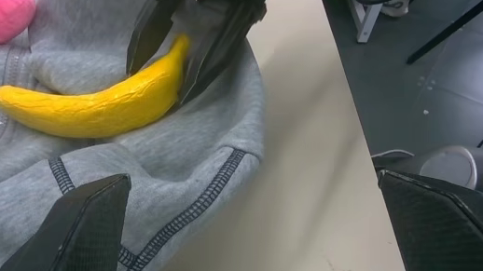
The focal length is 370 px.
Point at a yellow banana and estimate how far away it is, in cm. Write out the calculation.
Location: (138, 101)
Edges: (19, 121), (181, 75)
Span in pixels = √((181 - 19)² + (121 - 75)²) = 168 px
Actual span ≈ 10.1 cm
Distance = focal length × actual span / span in pixels = 370 × 10.1 / 168 = 22.2 cm
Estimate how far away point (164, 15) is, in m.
0.24
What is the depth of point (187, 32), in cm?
24.0
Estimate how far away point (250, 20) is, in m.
0.22
